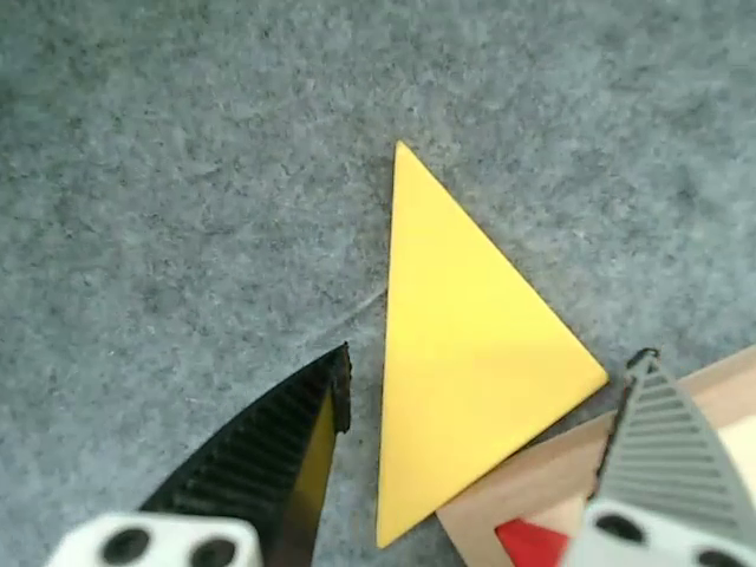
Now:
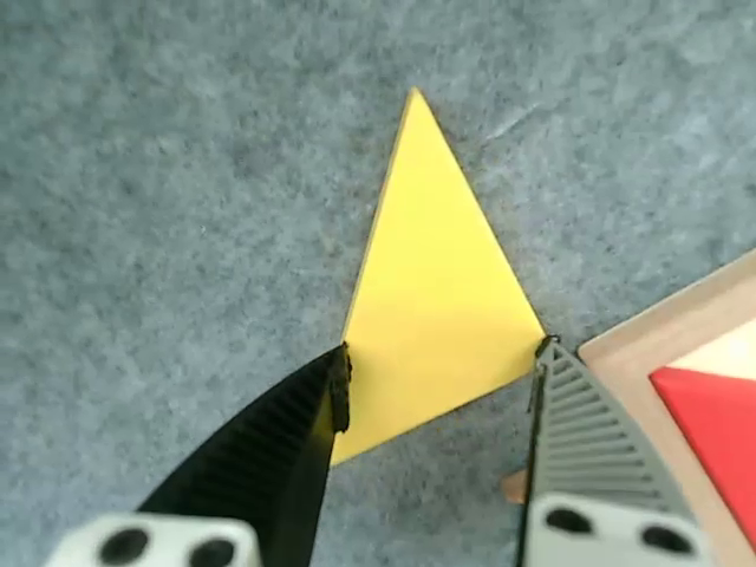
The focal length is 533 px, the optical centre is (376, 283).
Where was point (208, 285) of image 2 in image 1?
[110, 399]
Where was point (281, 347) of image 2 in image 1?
[168, 464]
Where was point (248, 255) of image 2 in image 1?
[147, 377]
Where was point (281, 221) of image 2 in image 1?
[179, 350]
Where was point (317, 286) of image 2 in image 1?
[204, 410]
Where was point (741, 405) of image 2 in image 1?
out of view
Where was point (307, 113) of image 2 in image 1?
[208, 264]
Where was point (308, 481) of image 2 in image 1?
on the gripper
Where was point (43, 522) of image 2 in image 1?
out of view
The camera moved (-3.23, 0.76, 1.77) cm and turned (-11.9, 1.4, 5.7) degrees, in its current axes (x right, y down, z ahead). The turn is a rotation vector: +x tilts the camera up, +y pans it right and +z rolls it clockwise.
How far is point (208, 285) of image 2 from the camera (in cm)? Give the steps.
Match in image 1: (110, 399)
Lens distortion: small
Corrected for the turn = (110, 399) rotated by (11.9, -1.4, -5.7) degrees = (109, 313)
Parallax in x = 109 - 208 = -99 px
Pixels from centre = 109 - 376 = -267 px
Depth = (focal length * move right - pixels from centre * move ahead) / parallax = (533 * (-3.23) - (-267) * 1.77) / (-99) = (-1721.59 - (-472.59)) / (-99) = -1249 / (-99) = 12.6 cm
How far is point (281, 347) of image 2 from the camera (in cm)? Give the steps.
Match in image 1: (168, 464)
Lens distortion: small
Corrected for the turn = (168, 464) rotated by (11.9, -1.4, -5.7) degrees = (177, 368)
Parallax in x = 177 - 281 = -104 px
Pixels from centre = 177 - 376 = -199 px
Depth = (focal length * move right - pixels from centre * move ahead) / parallax = (533 * (-3.23) - (-199) * 1.77) / (-104) = (-1721.59 - (-352.23)) / (-104) = -1369.36 / (-104) = 13.2 cm
